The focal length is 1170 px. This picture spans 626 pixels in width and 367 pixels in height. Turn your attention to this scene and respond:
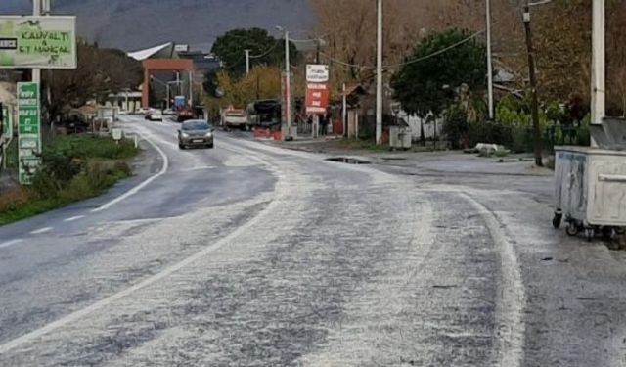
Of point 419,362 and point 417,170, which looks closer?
point 419,362

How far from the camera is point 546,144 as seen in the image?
4775 centimetres

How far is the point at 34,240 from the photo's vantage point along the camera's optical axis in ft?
57.5

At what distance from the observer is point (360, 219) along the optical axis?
19094 millimetres

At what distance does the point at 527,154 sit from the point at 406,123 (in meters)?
16.7

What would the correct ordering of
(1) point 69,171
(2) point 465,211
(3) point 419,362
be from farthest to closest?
(1) point 69,171, (2) point 465,211, (3) point 419,362

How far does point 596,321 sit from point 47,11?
114ft

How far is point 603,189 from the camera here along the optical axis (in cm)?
1568

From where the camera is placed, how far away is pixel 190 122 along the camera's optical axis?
6531 cm

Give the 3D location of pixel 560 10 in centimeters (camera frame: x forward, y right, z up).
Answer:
(4938, 1047, 731)

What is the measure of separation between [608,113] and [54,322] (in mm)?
42458

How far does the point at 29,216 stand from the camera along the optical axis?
23344 mm

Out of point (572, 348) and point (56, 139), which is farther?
point (56, 139)

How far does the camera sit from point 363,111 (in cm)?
7088

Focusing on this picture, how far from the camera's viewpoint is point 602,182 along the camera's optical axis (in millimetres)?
15625

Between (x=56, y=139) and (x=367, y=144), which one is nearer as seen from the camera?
(x=56, y=139)

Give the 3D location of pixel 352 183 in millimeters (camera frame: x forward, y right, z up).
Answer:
(29453, 998, 0)

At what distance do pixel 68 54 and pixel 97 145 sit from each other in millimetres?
21948

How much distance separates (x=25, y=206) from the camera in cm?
2517

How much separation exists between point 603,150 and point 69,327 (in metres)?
8.71

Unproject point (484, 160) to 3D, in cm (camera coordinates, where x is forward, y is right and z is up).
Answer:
(4450, 653, 89)

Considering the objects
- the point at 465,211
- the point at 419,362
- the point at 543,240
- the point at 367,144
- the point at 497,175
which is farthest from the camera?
the point at 367,144

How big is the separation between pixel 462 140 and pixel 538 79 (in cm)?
475
